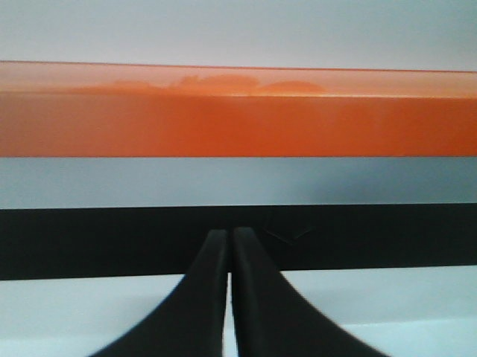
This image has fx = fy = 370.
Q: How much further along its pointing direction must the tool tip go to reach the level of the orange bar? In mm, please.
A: 11
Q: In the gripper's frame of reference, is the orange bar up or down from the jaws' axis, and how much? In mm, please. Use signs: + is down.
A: -46
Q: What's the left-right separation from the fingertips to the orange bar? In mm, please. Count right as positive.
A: -51
